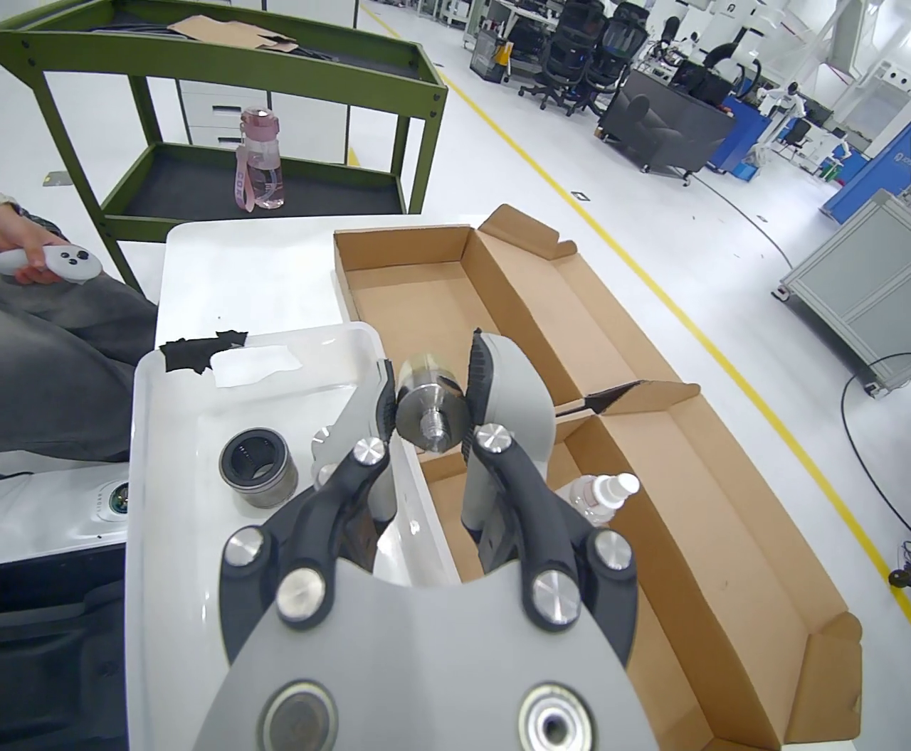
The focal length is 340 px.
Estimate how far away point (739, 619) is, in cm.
28.4
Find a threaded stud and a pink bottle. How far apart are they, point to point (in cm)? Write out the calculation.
Threaded stud: pixel (426, 405), depth ≈ 11.1 cm
Pink bottle: pixel (257, 160), depth ≈ 75.4 cm
Gap across the image ≈ 62.6 cm
Depth gap = 75.4 − 11.1 = 64.3 cm
Straight-line distance = √(gap across the image² + depth gap²) = √(62.6² + 64.3²) = 89.7 cm
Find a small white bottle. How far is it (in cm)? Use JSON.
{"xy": [597, 496], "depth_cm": 26.2}
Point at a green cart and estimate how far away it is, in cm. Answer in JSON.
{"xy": [233, 59], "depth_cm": 49.3}
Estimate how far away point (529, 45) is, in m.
3.47
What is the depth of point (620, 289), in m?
1.71
